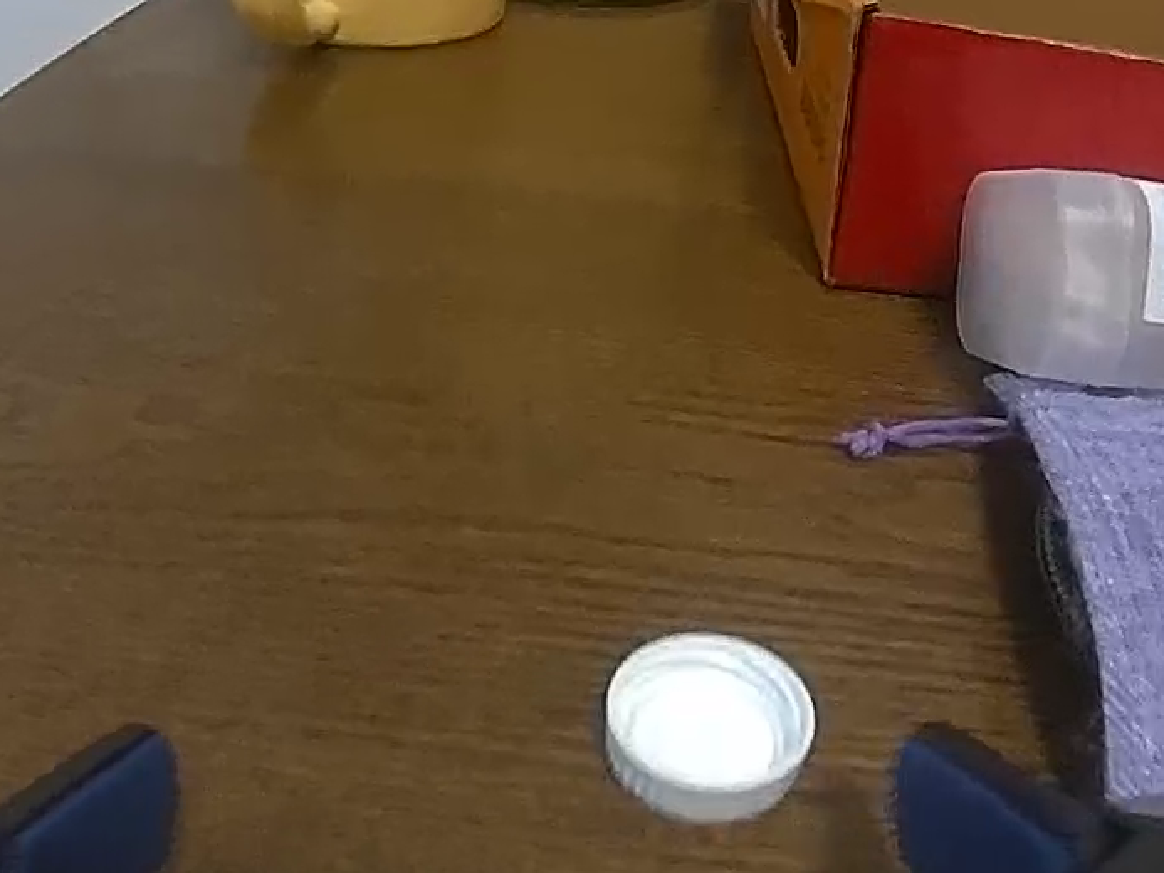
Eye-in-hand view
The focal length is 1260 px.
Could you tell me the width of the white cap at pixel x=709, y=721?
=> ~30 millimeters
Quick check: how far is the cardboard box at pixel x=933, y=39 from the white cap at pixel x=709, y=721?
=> ~166 millimeters
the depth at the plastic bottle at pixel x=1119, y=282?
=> ~219 millimeters
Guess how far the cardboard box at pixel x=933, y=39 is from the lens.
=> ~258 millimeters
